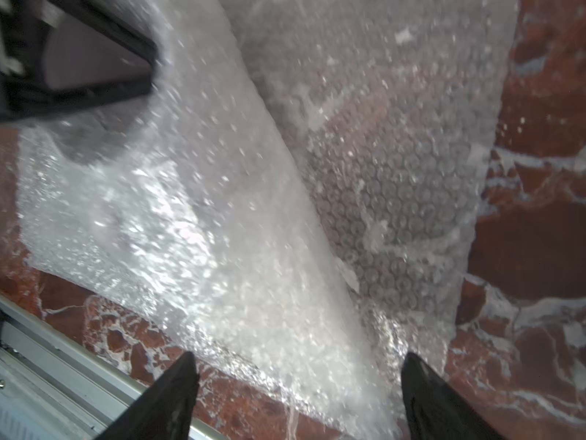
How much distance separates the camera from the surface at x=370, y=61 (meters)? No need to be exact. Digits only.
0.17
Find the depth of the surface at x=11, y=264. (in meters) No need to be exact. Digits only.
0.29
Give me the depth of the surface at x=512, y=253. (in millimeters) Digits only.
147
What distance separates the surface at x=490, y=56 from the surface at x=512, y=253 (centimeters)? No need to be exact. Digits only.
11
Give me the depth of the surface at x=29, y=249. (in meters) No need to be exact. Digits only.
0.28
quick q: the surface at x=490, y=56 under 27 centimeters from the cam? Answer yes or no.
Yes
